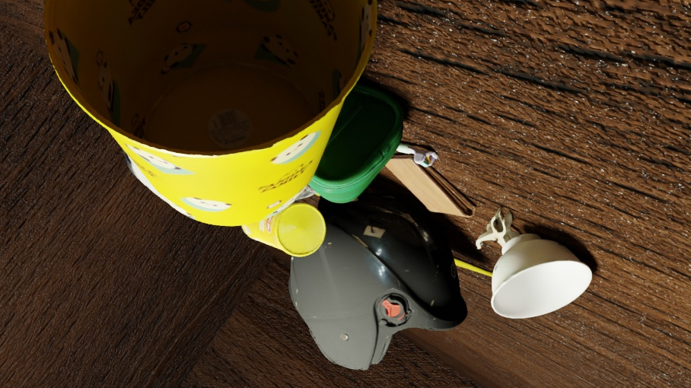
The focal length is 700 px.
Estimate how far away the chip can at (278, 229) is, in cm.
102.9
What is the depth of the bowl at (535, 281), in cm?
82.0
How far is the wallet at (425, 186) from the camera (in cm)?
91.8
